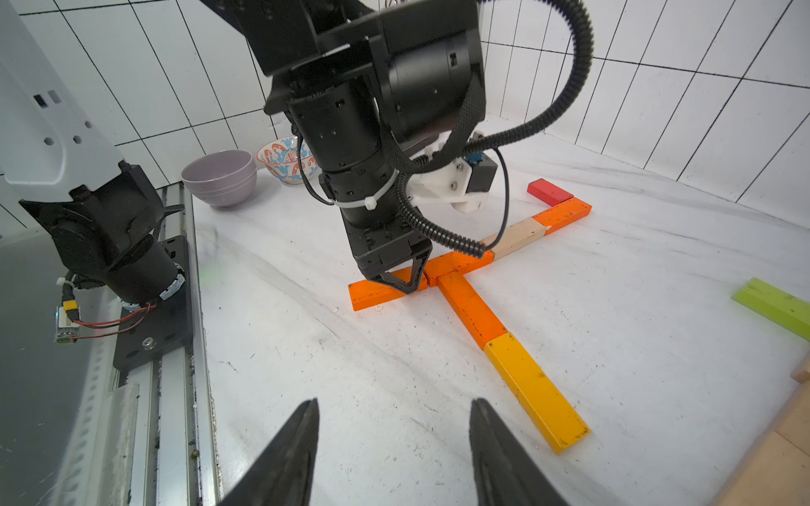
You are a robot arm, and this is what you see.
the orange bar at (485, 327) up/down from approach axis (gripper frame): down by 9.9 centimeters
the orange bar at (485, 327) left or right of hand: right
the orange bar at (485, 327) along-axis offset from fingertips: 15.8 centimeters
